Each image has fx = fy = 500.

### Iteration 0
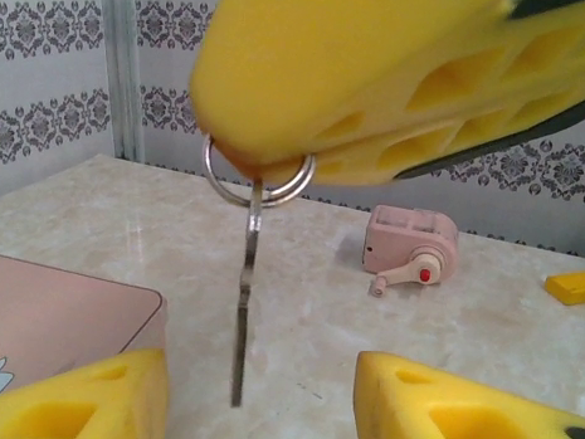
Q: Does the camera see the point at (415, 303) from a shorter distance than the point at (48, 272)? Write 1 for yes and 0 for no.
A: 0
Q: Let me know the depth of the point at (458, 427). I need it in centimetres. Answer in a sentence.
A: The estimated depth of the point at (458, 427) from the camera is 7.6 cm.
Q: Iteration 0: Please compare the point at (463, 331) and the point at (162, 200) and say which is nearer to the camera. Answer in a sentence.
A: Looking at the point at (463, 331) and the point at (162, 200), the camera sits closer to the point at (463, 331).

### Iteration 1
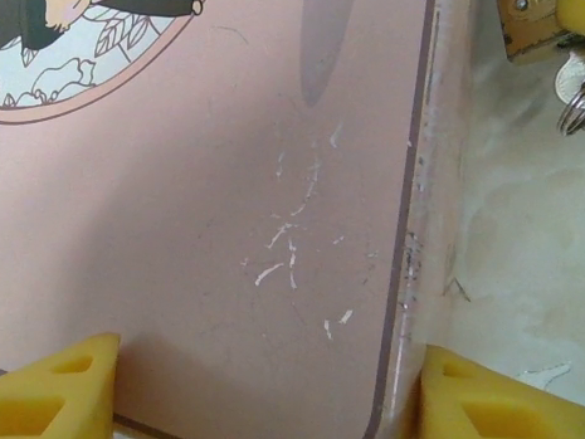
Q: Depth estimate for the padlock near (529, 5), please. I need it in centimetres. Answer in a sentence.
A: The distance between the lens and the padlock near (529, 5) is 12.1 cm.
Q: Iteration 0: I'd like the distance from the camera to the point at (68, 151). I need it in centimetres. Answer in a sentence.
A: The point at (68, 151) has a depth from the camera of 73.6 cm.
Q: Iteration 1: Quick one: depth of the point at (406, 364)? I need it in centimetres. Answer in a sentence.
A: The point at (406, 364) lies at roughly 7.7 cm from the camera.
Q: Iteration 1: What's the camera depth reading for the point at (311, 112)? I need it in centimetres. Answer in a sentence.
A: By my estimate, the point at (311, 112) is 9.0 cm from the camera.
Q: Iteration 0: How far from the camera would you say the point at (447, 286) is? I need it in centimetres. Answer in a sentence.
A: The camera's distance to the point at (447, 286) comes out to 49.9 cm.
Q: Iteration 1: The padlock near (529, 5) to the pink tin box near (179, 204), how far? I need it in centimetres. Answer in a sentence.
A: As the crow flies, the padlock near (529, 5) to the pink tin box near (179, 204) is 9.7 cm.
